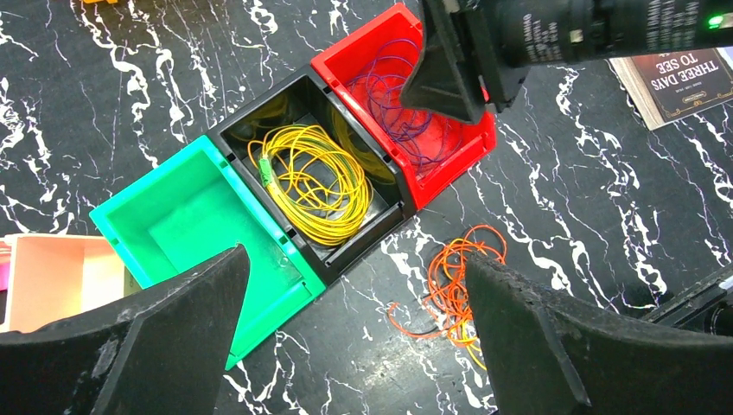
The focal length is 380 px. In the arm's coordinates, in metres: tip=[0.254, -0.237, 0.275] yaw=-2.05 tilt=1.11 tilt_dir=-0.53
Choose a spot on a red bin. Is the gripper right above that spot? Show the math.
Red bin: at (450, 169)
Where the gripper would land: (335, 280)
Gap right in the picture: about 0.119 m
Gap up in the picture: about 0.116 m
Picture right, in the arm's axes = (cos(yaw), sin(yaw)) = (cos(-2.05), sin(-2.05)) = (-0.461, -0.887)
Picture up, in the arm's axes = (-sin(yaw), cos(yaw)) = (0.887, -0.461)
Move = gap right * picture right + gap up * picture up = 0.119 * (-0.461, -0.887) + 0.116 * (0.887, -0.461) = (0.048, -0.159) m
New position = tip + move = (0.254, -0.237) + (0.048, -0.159) = (0.302, -0.396) m
Distance to move = sqrt(0.048^2 + (-0.159)^2) = 0.166 m
Lined up (within 0.02 m)? 0.166 >= 0.02, so no
